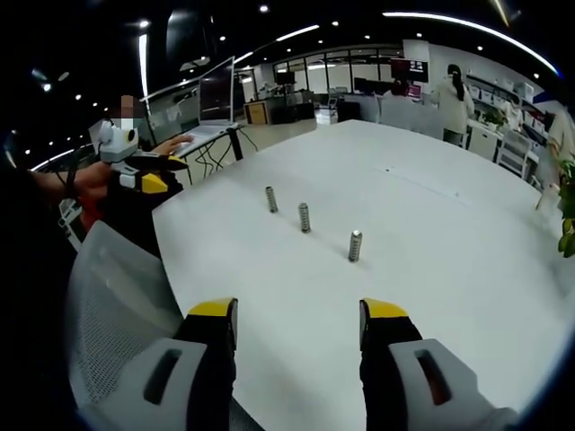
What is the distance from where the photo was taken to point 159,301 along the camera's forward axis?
0.258 m

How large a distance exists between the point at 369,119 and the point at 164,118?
560.7 centimetres

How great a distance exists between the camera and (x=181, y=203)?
503mm

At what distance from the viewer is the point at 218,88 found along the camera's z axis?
0.520 metres

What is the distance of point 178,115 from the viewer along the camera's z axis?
4212mm

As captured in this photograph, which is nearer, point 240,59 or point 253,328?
point 253,328

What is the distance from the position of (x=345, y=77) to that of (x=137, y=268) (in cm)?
635.9

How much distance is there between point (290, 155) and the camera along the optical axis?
0.649 metres

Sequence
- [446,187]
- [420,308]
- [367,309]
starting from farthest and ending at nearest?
[446,187] > [420,308] > [367,309]

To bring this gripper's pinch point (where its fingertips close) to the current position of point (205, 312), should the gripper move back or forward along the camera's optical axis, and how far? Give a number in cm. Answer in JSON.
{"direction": "back", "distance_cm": 4.4}

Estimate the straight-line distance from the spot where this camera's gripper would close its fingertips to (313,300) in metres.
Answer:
0.126

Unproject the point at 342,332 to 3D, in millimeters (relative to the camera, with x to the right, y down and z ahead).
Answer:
(58, 139, 198)

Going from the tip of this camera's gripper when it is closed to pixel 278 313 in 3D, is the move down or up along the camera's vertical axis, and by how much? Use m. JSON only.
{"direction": "down", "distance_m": 0.064}

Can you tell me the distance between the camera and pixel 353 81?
439.1 centimetres

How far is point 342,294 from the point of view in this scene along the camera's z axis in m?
0.241

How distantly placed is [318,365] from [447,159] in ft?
2.604

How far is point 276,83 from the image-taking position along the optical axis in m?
4.299

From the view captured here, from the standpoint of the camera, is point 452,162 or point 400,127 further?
point 400,127

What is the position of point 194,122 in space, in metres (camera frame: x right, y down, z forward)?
(-2.915, -2.814, 4.448)

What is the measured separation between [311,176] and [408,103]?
1.054 m

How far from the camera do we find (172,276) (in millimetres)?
295

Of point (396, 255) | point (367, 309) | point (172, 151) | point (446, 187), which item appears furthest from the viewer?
point (172, 151)

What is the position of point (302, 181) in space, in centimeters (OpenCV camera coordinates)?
(1.9, -9.8, 49.1)

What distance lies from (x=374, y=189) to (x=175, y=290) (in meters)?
0.473

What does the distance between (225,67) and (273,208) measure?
20.76 inches

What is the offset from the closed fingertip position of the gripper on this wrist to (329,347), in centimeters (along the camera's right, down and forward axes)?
(3.7, 9.0, 6.0)
